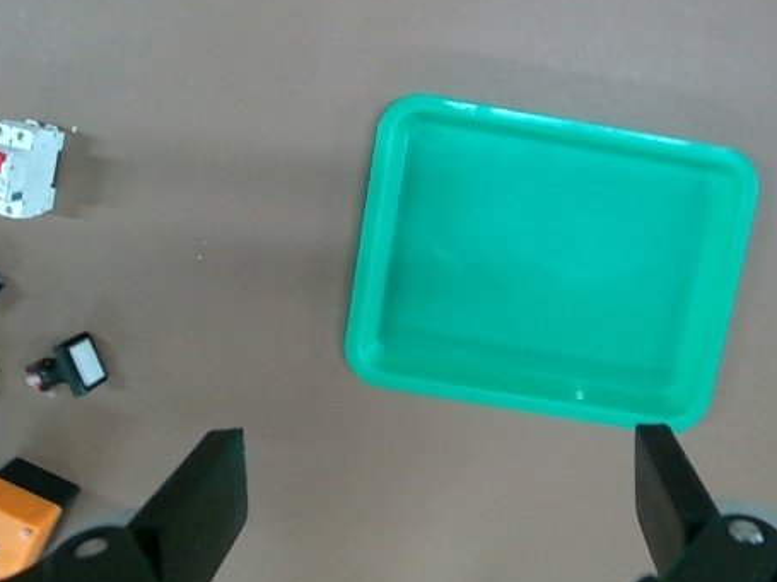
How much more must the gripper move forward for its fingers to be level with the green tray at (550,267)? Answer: That'd be 0.439 meters.
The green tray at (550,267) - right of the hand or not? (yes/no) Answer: yes
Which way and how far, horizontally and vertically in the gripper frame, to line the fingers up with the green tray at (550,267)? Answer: You'd move 0.076 meters right and 0.055 meters down.
